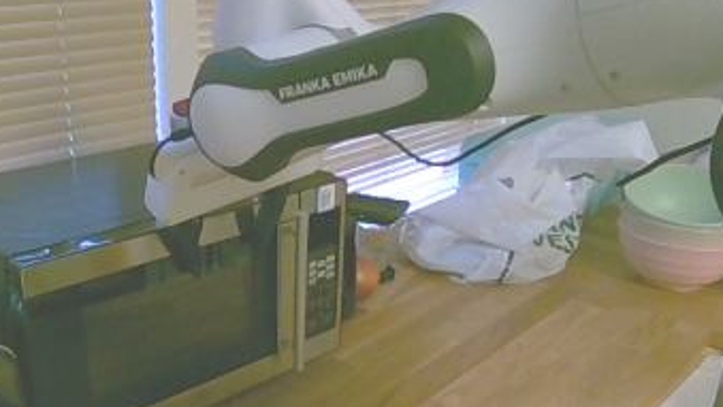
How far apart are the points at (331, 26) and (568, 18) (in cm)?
23.1
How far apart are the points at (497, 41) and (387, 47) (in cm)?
6.5
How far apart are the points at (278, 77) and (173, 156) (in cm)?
20.8
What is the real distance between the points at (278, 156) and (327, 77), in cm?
7.9
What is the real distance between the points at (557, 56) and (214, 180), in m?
0.387
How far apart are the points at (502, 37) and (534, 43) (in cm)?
1.8
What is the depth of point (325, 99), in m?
0.550
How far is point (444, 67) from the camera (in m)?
0.488
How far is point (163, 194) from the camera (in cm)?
77.0
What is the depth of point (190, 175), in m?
0.771
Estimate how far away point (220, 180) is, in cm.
80.1
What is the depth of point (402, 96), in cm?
51.5
